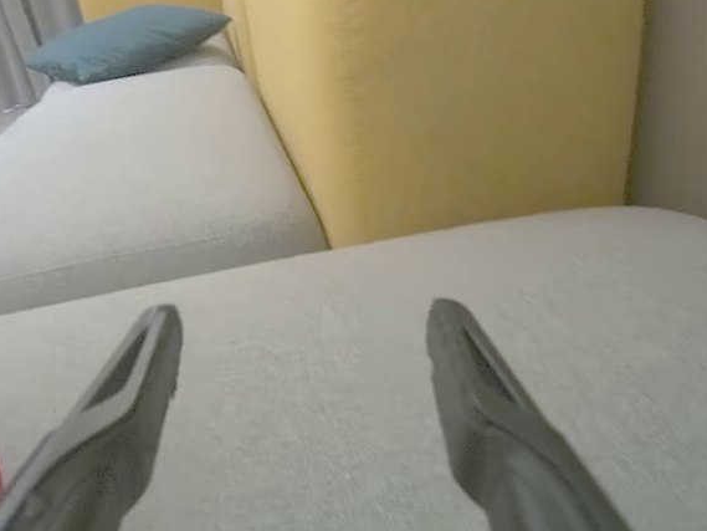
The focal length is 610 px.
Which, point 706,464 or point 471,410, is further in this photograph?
point 706,464

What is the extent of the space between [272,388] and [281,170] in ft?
1.69

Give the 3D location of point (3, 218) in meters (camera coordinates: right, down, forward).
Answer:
(-0.413, -0.056, 0.684)

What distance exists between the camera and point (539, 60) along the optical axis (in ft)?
1.87

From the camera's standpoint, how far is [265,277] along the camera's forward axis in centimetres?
46.0

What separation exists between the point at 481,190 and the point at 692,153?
0.19 metres

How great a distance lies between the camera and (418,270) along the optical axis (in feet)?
1.46

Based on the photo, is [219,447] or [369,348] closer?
[219,447]

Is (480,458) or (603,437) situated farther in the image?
(603,437)

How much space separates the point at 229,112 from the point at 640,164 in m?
0.67

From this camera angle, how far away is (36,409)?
32.4 cm

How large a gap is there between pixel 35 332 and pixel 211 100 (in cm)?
83.1

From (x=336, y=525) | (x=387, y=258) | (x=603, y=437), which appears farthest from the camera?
(x=387, y=258)

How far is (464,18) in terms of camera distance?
54.2cm

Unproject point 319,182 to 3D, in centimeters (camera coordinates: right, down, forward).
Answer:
(-4.0, -9.5, 70.1)

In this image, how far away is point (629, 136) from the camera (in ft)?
2.12

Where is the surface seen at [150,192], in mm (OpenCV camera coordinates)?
(-241, -87, 707)

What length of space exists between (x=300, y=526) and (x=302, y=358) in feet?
0.37

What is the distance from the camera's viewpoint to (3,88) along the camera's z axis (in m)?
3.41

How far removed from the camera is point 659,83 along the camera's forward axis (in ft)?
1.99

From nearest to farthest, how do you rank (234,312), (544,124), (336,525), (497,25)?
(336,525), (234,312), (497,25), (544,124)

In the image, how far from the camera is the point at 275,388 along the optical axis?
0.33 meters

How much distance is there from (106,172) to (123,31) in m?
1.08
